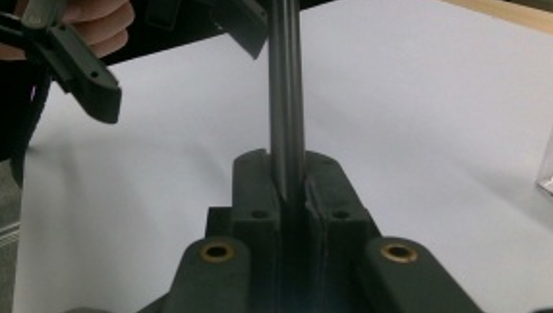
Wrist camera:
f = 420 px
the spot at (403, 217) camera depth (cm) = 25.8
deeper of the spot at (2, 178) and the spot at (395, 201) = spot at (2, 178)
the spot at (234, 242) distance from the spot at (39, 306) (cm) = 21.6
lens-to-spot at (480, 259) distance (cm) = 22.8
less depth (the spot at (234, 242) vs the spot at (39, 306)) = spot at (234, 242)
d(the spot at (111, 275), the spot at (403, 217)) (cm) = 17.9
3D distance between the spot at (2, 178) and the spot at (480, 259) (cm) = 176.2
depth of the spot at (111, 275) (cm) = 24.5
